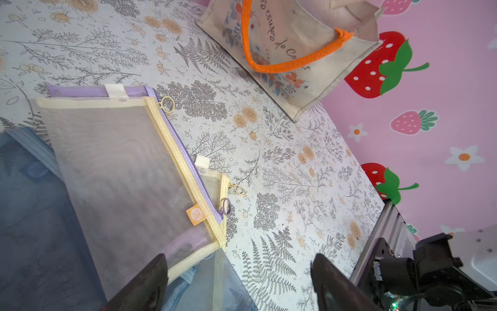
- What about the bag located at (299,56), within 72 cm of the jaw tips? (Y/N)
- Y.
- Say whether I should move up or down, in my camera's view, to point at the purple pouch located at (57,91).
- Needs to go up.
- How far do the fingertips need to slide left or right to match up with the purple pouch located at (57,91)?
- 22.1 cm to the left, roughly.
